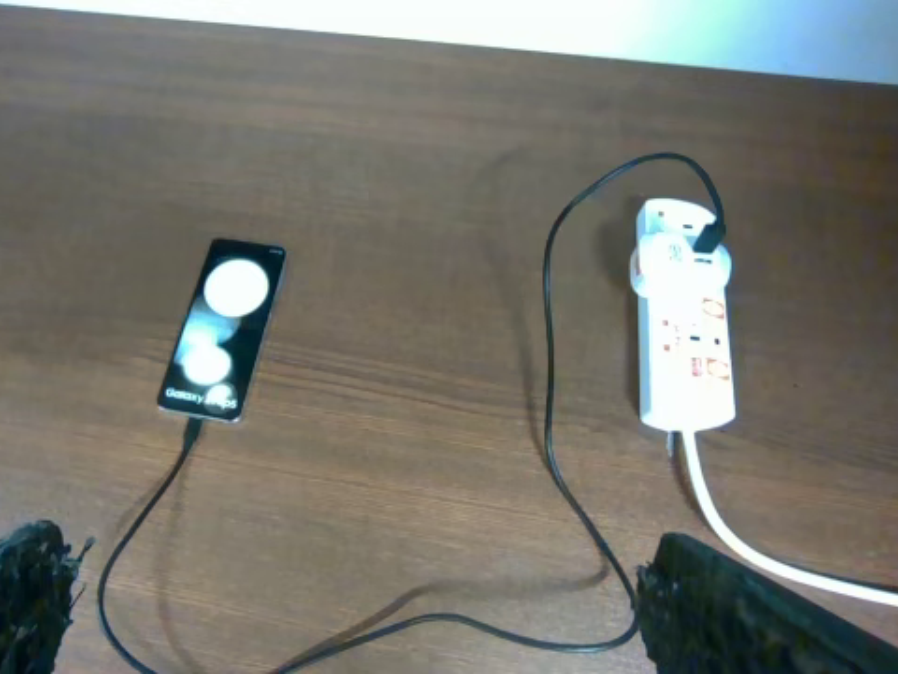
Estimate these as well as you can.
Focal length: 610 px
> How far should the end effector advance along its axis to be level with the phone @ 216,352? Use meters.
~0.384 m.
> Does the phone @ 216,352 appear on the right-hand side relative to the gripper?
No.
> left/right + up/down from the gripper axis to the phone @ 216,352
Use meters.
Left 0.126 m / down 0.153 m.
